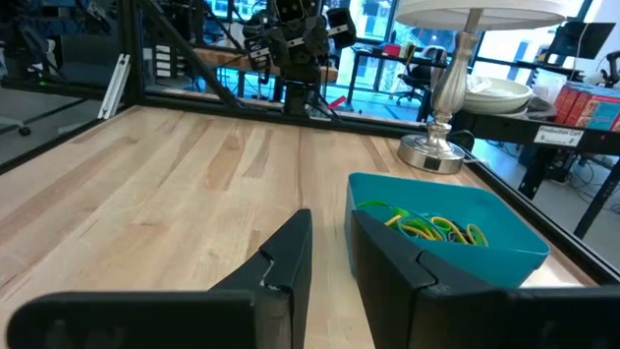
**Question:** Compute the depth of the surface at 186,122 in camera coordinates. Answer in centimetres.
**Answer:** 66.3

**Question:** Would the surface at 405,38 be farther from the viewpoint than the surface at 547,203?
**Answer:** yes

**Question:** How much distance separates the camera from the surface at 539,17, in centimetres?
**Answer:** 46.4

